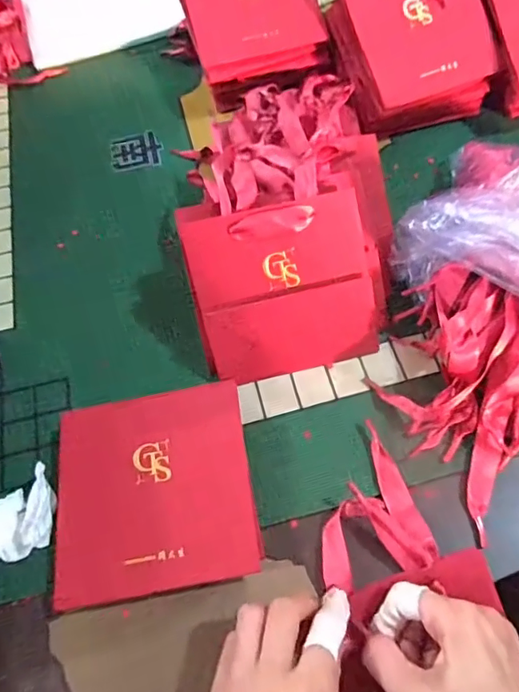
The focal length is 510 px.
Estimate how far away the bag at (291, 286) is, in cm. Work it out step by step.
Edge pixels: (194, 301), (379, 259)
Physical span: about 15.3 cm
Span in pixels = sqrt((379 - 194)^2 + (301 - 259)^2) = 190 px
Distance from the camera = focal length * physical span / span in pixels = 510 * 15.3 / 190 = 41.1 cm
